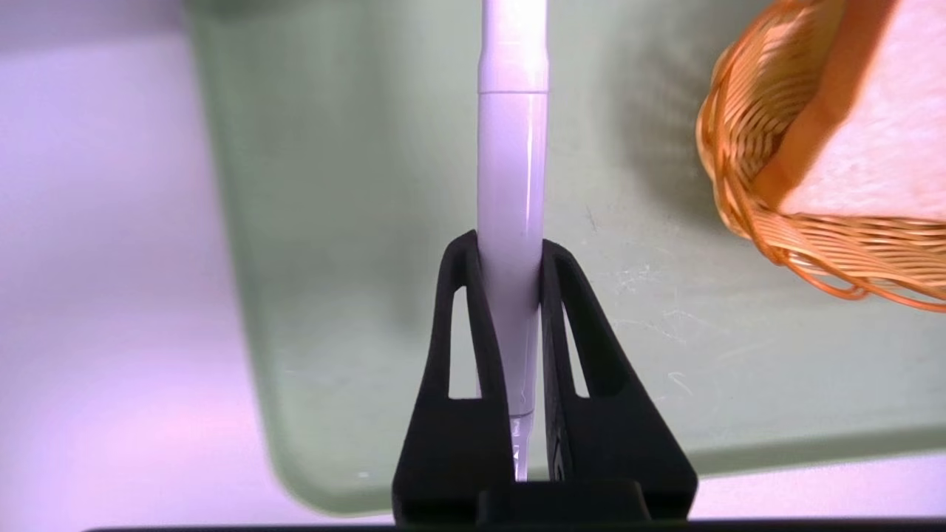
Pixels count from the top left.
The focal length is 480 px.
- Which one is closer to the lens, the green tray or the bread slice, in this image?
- the bread slice
